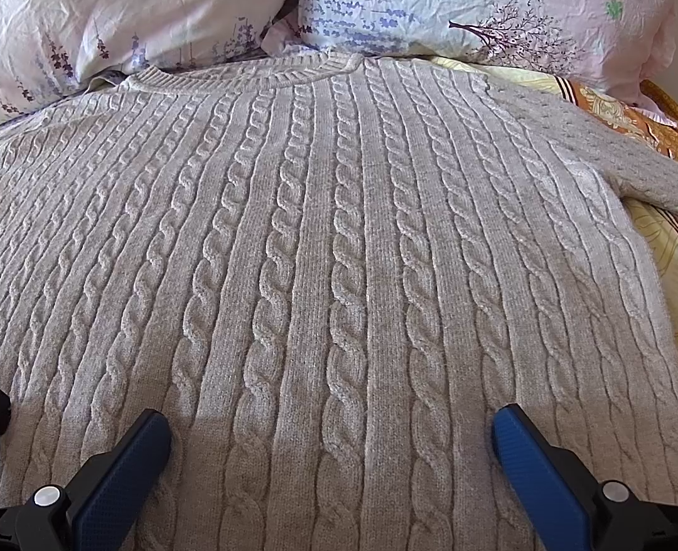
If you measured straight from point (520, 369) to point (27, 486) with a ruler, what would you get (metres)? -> ~0.176m
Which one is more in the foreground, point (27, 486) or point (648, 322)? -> point (27, 486)
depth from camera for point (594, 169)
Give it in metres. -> ~0.209m
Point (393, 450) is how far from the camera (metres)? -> ~0.103m
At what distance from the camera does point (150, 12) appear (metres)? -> ~0.261m
